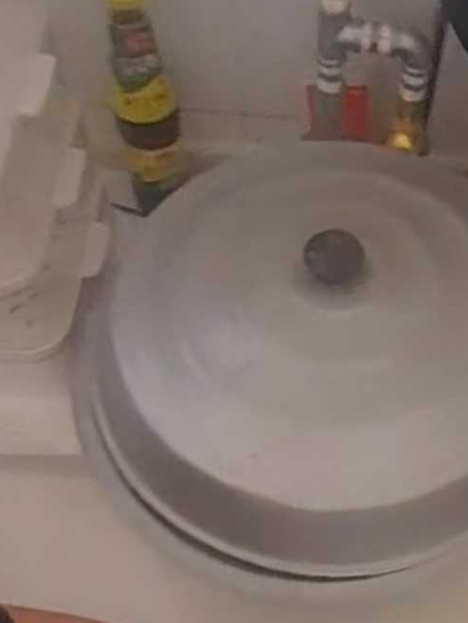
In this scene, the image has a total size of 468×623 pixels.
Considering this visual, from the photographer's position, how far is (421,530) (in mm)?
477

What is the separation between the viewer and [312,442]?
0.474 metres

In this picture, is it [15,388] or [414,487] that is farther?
[15,388]

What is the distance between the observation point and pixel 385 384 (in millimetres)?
490

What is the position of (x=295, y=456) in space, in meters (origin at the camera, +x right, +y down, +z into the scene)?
(0.041, 0.094, 0.470)

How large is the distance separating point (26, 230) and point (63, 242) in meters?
0.115

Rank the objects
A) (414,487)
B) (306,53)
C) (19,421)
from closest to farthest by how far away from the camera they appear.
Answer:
(414,487) → (19,421) → (306,53)

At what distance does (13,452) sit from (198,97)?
0.432 meters

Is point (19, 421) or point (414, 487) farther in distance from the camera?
point (19, 421)

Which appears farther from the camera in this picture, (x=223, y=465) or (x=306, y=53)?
(x=306, y=53)

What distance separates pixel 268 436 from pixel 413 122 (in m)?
0.412

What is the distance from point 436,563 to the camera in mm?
486

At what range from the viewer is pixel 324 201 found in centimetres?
56.4

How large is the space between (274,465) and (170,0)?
48.1cm

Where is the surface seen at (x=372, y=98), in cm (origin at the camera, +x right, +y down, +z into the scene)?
(15.4, -23.2, 82.2)

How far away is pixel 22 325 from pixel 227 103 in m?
0.351

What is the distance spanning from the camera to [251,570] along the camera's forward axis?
49.4 centimetres

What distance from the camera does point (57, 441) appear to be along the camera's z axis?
707mm

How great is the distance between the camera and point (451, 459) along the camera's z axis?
0.462 m

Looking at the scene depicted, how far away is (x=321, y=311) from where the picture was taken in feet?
1.669

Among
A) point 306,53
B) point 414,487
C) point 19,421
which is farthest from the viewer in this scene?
point 306,53

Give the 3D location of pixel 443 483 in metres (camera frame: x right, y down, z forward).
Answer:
(0.136, 0.111, 0.457)

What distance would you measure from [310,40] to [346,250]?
35.7 cm
